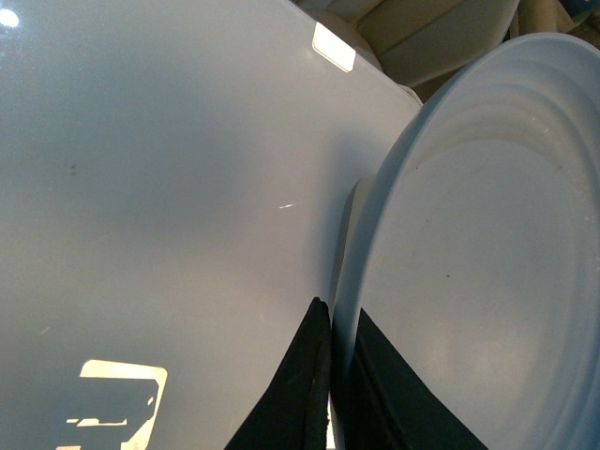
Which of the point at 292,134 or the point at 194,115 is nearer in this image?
the point at 194,115

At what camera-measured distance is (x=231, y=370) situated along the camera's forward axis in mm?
421

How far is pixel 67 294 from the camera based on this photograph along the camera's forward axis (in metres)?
0.335

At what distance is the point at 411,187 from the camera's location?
0.398 ft

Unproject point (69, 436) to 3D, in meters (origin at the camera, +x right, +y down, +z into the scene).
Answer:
(-0.201, 0.180, 0.324)

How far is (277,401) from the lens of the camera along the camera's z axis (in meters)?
0.065

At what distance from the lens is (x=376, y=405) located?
6.6 centimetres

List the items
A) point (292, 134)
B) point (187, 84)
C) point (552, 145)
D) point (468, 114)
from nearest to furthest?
point (468, 114)
point (552, 145)
point (187, 84)
point (292, 134)

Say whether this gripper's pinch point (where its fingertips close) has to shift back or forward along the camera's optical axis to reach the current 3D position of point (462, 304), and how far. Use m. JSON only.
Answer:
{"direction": "forward", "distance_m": 0.035}

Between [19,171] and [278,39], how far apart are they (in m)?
0.369

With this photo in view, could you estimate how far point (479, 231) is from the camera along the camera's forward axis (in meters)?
0.141

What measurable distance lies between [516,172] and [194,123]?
366 millimetres

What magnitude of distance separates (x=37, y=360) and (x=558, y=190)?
0.394m

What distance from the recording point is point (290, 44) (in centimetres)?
54.1

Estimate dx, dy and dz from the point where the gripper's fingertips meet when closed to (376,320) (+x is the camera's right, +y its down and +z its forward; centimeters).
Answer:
(1.5, 0.6, 1.4)

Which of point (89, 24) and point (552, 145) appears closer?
point (552, 145)

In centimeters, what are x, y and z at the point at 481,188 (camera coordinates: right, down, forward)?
(6.9, -1.6, 14.2)

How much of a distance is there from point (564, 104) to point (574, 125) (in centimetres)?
1.4

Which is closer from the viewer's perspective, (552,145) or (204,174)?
(552,145)

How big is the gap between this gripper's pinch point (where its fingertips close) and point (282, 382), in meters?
0.035

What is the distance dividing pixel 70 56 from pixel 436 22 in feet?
3.059

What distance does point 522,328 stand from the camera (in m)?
0.160

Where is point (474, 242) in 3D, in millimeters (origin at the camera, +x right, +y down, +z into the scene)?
(66, 5, 140)

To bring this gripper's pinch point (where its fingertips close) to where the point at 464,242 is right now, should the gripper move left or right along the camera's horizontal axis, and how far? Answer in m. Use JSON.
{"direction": "right", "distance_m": 0.052}

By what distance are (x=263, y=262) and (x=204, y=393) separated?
0.525ft

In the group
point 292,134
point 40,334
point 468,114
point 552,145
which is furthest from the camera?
point 292,134

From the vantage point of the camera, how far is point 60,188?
343 millimetres
